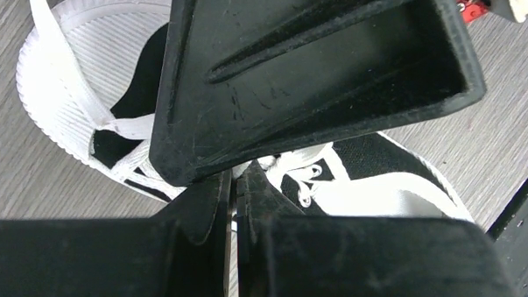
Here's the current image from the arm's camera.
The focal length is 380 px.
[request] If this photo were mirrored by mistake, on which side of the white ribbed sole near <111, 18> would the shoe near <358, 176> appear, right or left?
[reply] left
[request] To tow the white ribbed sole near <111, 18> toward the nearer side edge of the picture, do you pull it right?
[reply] no
